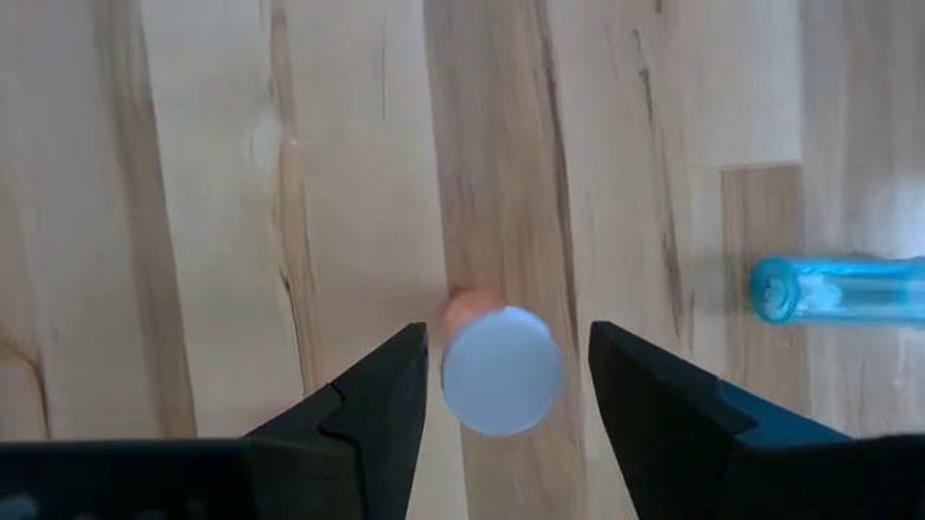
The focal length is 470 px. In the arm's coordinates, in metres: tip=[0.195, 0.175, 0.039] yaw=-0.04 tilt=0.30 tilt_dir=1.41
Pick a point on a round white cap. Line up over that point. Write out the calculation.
Round white cap: at (500, 370)
Spot straight below the gripper: (516, 339)
Error right in the image ≈ -0.005 m
Error up in the image ≈ -0.004 m
Image right, in the arm's axes = (cos(yaw), sin(yaw)) = (cos(-0.04), sin(-0.04)) = (0.999, -0.040)
Image up, in the arm's axes = (-sin(yaw), cos(yaw)) = (0.040, 0.999)
Move = error right × image right + error up × image up = -0.005 × (0.999, -0.040) + (-0.004) × (0.040, 0.999) = (-0.005, -0.004) m
Goal = tip + move = (0.195, 0.175) + (-0.005, -0.004) = (0.190, 0.171) m
Distance to move = √((-0.005)² + (-0.004)²) = 0.006 m
Lined up to begin with (within 0.02 m)? 0.006 < 0.02, so yes
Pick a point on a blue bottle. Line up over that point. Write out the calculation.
Blue bottle: at (839, 288)
Spot straight below the gripper: (516, 339)
Error right in the image ≈ 0.118 m
Error up in the image ≈ 0.006 m
Image right, in the arm's axes = (cos(yaw), sin(yaw)) = (cos(-0.04), sin(-0.04)) = (0.999, -0.040)
Image up, in the arm's axes = (-sin(yaw), cos(yaw)) = (0.040, 0.999)
Move = error right × image right + error up × image up = 0.118 × (0.999, -0.040) + 0.006 × (0.040, 0.999) = (0.118, 0.001) m
Goal = tip + move = (0.195, 0.175) + (0.118, 0.001) = (0.313, 0.176) m
Distance to move = √(0.118² + 0.001²) = 0.118 m
Lined up to begin with (within 0.02 m)? 0.118 ≥ 0.02, so no
